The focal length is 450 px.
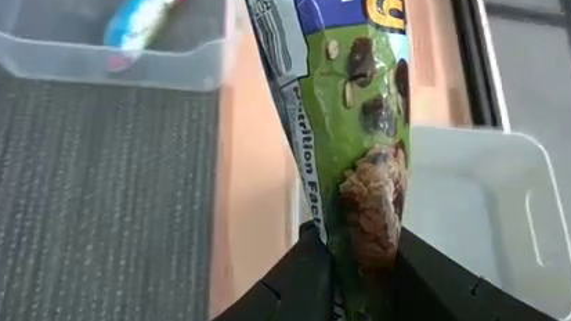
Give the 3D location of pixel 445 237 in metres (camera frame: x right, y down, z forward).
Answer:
(0.137, 0.065, 0.373)

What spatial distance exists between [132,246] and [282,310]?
11.52 inches

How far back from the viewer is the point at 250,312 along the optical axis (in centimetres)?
6.4

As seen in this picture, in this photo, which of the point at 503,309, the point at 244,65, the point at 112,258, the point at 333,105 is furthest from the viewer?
the point at 244,65

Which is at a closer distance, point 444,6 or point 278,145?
point 278,145

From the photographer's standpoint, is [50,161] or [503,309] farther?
[50,161]

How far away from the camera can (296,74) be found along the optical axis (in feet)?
0.282

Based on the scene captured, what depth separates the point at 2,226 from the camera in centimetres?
32.4

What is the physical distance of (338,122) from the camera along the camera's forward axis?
0.277ft

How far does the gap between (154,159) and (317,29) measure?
0.297m

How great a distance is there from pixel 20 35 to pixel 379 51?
38.6cm

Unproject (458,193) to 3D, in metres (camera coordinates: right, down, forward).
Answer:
(0.154, 0.029, 0.390)

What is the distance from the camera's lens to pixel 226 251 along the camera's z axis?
34.2 cm

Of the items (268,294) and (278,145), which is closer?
(268,294)

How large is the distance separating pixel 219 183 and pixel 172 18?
16.0 cm

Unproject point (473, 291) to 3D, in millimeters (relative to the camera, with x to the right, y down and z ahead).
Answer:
(29, 20, 68)

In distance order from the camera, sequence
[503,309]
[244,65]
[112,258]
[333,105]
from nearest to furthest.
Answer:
[503,309] < [333,105] < [112,258] < [244,65]

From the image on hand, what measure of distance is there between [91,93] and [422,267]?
351 millimetres

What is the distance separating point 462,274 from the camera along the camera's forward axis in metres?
0.074

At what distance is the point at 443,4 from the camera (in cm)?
47.6

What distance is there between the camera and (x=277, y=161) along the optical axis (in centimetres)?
37.7

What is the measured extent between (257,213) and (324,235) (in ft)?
0.892

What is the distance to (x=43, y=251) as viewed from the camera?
32.2cm
